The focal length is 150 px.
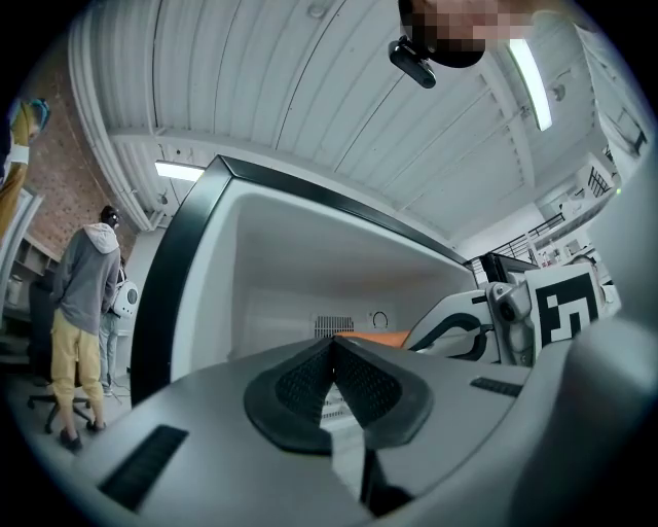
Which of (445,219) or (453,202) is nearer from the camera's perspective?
(453,202)

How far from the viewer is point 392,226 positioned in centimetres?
14.6

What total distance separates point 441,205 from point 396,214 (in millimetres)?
871

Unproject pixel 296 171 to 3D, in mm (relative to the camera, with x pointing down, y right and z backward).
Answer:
(-977, -362, -1509)

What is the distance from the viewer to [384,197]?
2075mm

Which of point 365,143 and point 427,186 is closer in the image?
point 365,143

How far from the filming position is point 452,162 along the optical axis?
4.772 ft

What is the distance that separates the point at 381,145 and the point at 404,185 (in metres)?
0.700

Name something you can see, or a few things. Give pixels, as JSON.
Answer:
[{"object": "orange food", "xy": [373, 337]}]

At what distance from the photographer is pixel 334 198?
12.1cm

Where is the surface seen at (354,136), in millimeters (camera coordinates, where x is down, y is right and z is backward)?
(-1307, 246, -1343)

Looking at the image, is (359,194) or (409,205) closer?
(359,194)

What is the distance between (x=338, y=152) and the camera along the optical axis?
1.518 metres

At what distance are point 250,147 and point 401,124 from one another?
1557mm

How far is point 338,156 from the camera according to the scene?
156.4 centimetres

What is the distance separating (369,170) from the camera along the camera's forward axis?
5.640 ft

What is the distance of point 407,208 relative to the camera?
228.6 centimetres

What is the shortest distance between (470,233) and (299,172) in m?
3.393
